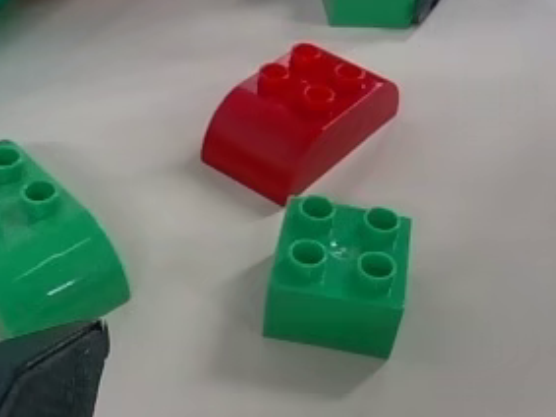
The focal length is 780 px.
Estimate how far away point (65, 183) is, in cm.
21.0
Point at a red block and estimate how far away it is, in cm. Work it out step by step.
Location: (307, 107)
Edge pixels: (227, 174), (356, 67)
Size in pixels = sqrt((356 - 227)^2 + (174 - 67)^2) = 168 px
True size ≈ 5.0 cm
Distance from the camera = focal length * true size / size in pixels = 780 * 5.0 / 168 = 23.2 cm
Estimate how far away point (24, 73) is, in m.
0.241
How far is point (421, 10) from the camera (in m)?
0.279
